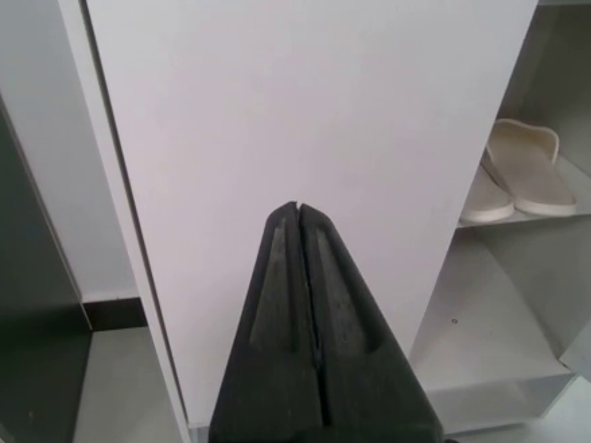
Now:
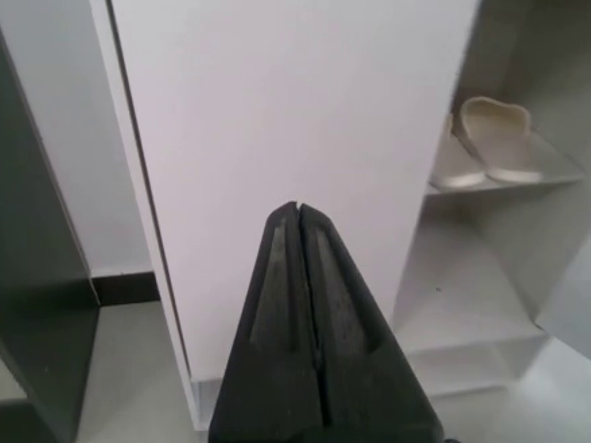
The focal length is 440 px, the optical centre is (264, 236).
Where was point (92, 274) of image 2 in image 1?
[83, 298]
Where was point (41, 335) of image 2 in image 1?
[25, 375]
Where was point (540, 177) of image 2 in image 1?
[574, 209]
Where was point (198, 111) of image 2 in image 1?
[198, 149]
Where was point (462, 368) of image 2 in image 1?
[479, 405]
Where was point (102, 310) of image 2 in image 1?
[95, 335]
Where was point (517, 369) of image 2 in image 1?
[539, 407]
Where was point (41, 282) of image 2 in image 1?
[26, 315]
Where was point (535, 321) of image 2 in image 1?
[560, 358]
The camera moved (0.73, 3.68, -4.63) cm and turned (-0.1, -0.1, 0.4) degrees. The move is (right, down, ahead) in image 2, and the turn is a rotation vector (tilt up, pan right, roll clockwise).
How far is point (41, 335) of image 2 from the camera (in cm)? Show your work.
Match in image 1: (25, 375)
Lens distortion: small
Corrected for the turn = (25, 375) rotated by (0.1, 0.1, -0.4) degrees = (27, 376)
Shift in y = 376 - 335 = 41 px
Pixels from centre = 376 - 236 = 140 px
Depth = (focal length * move down - pixels from centre * move ahead) / shift = (440 * 3.68 - 140 * (-4.63)) / 41 = (1619.2 - (-648.2)) / 41 = 2267.4 / 41 = 55.3 cm
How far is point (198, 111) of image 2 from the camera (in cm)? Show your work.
Match in image 1: (198, 149)
Lens distortion: small
Corrected for the turn = (198, 149) rotated by (0.1, 0.1, -0.4) degrees = (198, 149)
Shift in y = 149 - 111 = 38 px
Pixels from centre = 149 - 236 = -87 px
Depth = (focal length * move down - pixels from centre * move ahead) / shift = (440 * 3.68 - (-87) * (-4.63)) / 38 = (1619.2 - 402.81) / 38 = 1216.39 / 38 = 32.0 cm
